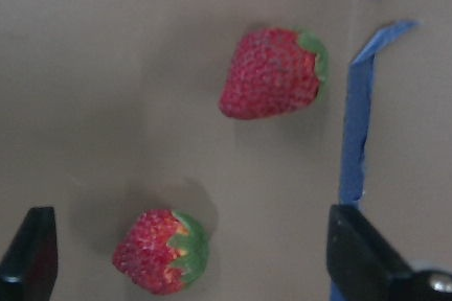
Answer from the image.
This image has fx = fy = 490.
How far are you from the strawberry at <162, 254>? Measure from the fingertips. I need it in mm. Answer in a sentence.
Distance is 26 millimetres.

